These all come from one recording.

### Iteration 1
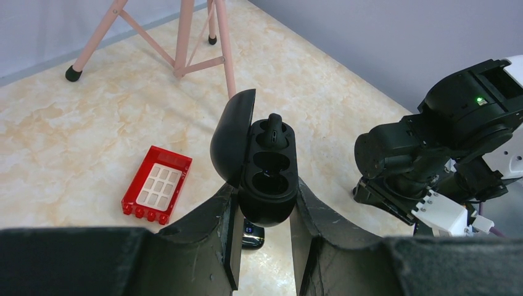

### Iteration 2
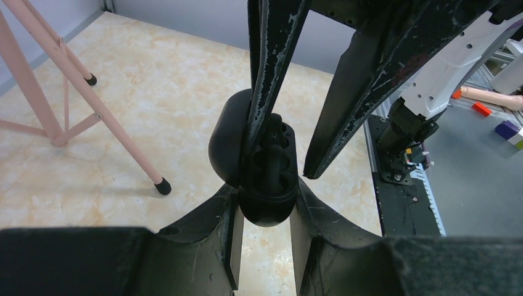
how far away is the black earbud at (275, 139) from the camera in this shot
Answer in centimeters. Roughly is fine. 12 cm.
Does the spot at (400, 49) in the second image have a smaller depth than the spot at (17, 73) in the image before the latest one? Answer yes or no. Yes.
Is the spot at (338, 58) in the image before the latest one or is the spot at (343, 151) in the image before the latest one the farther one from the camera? The spot at (338, 58) in the image before the latest one.
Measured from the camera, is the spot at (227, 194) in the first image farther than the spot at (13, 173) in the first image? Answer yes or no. No.
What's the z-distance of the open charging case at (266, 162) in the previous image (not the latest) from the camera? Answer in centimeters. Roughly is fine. 12 cm.
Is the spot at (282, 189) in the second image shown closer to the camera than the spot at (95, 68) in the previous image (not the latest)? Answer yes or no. Yes.
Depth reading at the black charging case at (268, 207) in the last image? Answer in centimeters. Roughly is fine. 10 cm.
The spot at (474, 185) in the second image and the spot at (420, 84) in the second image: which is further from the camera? The spot at (474, 185) in the second image.
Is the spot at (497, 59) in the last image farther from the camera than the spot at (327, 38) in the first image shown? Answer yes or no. Yes.
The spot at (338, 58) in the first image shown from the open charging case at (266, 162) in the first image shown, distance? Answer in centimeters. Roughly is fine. 82 cm.
